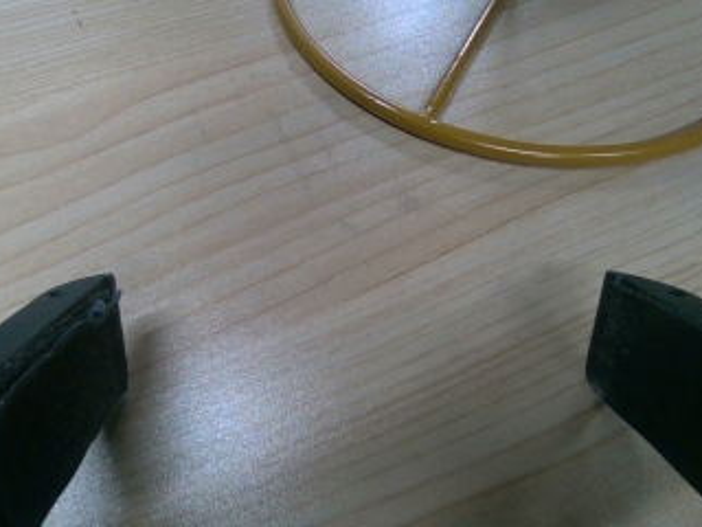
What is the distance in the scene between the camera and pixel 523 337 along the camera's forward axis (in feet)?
0.406

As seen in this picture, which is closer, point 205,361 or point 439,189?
point 205,361

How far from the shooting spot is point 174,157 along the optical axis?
0.142 metres

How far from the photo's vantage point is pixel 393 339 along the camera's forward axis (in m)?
0.121

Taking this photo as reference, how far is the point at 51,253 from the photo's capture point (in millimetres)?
126

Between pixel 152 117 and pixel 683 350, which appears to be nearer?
pixel 683 350

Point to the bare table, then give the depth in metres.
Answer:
(167,220), 0.132 metres

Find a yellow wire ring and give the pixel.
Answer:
(496, 143)

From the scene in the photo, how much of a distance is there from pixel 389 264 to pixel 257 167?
0.163 feet

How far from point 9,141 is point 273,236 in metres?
0.093

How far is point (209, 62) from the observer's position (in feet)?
0.525

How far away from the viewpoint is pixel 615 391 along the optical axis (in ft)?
0.303

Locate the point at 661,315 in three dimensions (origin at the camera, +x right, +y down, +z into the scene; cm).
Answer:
(4.9, 0.8, 8.0)

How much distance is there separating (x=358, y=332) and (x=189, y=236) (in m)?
0.054

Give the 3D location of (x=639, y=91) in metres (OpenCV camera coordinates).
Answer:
(0.093, -0.056, 0.164)

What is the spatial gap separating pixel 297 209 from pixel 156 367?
0.057 metres

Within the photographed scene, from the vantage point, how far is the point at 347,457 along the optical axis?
10.9 cm

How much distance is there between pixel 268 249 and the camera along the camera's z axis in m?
0.130

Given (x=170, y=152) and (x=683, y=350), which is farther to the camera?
(x=170, y=152)
